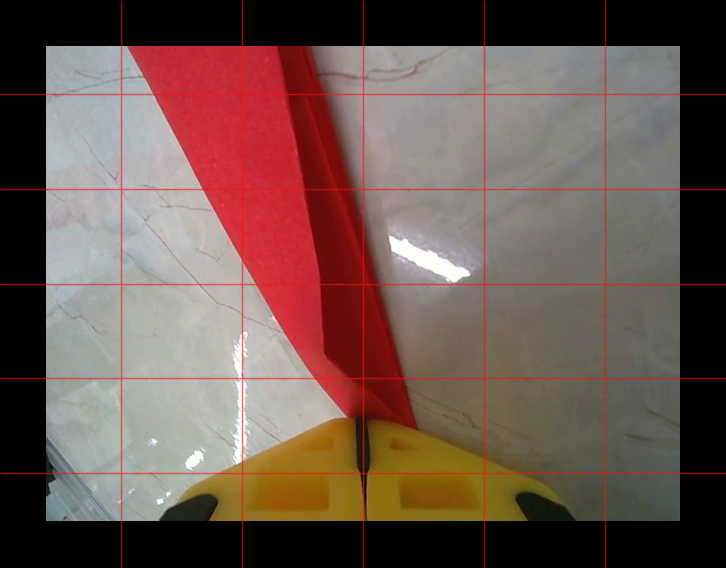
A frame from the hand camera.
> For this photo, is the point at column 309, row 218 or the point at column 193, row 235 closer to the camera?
point at column 309, row 218
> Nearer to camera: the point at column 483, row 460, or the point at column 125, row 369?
point at column 483, row 460
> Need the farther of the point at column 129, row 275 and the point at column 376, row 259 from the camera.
point at column 129, row 275
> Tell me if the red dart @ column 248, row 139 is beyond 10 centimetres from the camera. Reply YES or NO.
NO
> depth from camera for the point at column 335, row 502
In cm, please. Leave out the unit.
6.2
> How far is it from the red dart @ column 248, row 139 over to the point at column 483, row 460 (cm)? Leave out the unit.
6.6
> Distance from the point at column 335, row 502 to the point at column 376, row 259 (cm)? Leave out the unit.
3.7
